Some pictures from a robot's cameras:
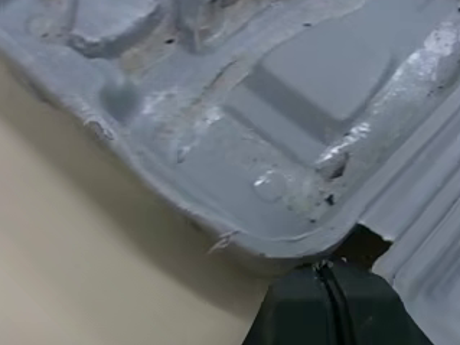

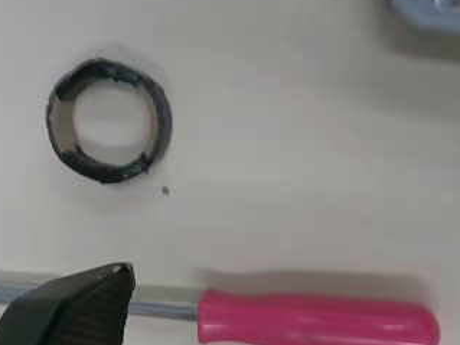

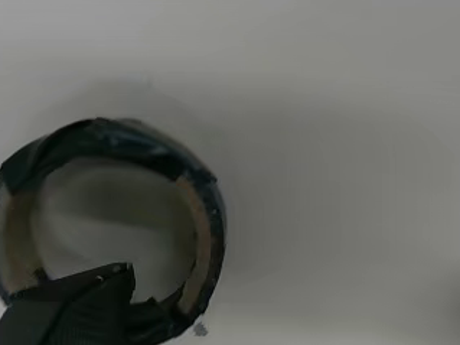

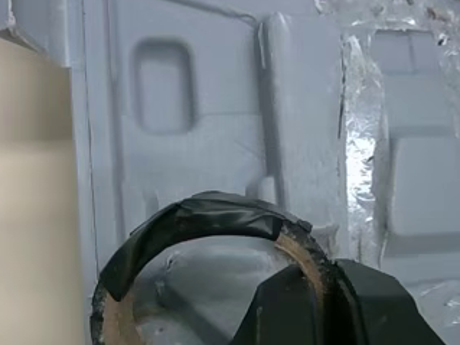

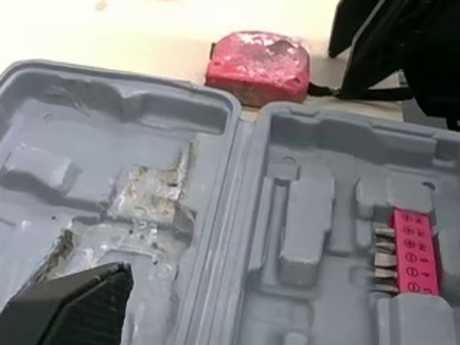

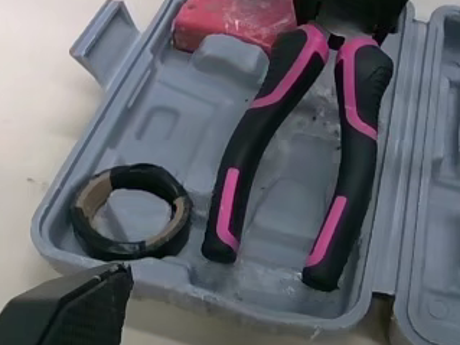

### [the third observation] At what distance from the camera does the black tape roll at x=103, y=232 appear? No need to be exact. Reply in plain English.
The range from the camera to the black tape roll at x=103, y=232 is 11 cm.

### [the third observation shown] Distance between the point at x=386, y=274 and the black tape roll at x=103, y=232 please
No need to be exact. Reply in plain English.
The distance from the point at x=386, y=274 to the black tape roll at x=103, y=232 is 5 cm.

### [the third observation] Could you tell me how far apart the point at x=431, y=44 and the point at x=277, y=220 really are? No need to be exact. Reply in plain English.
The point at x=431, y=44 and the point at x=277, y=220 are 4 cm apart.

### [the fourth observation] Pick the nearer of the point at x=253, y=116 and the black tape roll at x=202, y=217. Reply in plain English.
Of the two, the point at x=253, y=116 and the black tape roll at x=202, y=217, the one nearest the camera is the black tape roll at x=202, y=217.

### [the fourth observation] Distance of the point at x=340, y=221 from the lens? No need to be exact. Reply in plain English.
The scene depth at the point at x=340, y=221 is 14 cm.

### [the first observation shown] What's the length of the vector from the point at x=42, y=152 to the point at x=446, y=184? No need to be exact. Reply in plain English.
The point at x=42, y=152 and the point at x=446, y=184 sit about 10 cm from each other.

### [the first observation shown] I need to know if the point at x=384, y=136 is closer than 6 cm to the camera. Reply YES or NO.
NO

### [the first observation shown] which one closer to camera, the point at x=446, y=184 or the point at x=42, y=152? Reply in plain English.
Between the point at x=42, y=152 and the point at x=446, y=184, the nearer to the camera turns out to be the point at x=446, y=184.

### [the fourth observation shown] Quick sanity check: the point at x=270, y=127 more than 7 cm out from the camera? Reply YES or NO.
YES

